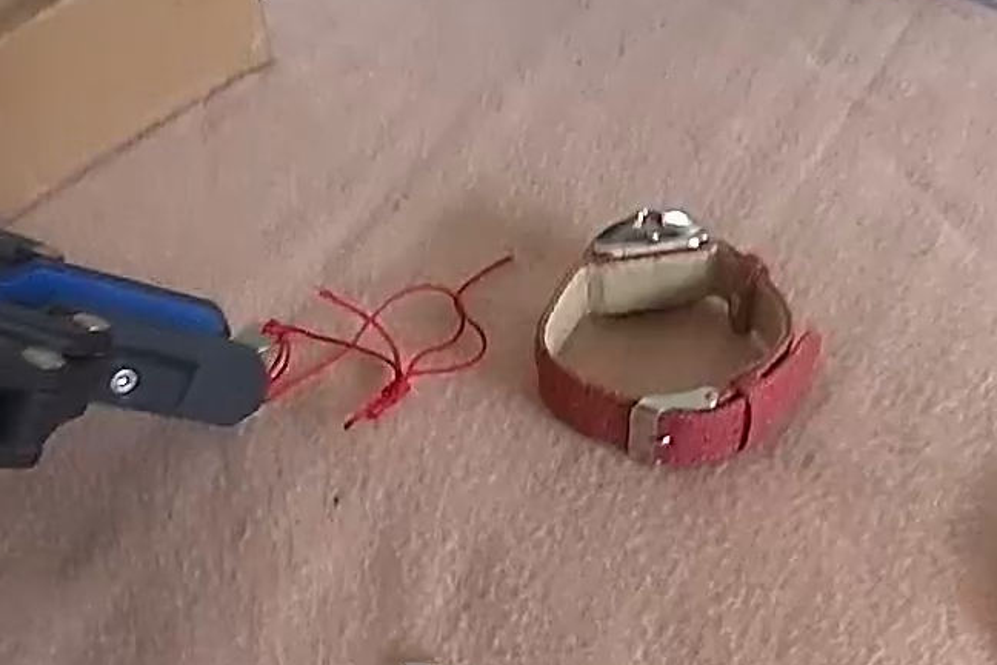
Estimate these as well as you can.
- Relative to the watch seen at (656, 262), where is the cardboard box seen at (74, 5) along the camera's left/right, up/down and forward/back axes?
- left 16.0 centimetres; up 8.8 centimetres; forward 2.8 centimetres
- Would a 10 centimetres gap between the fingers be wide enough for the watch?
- yes
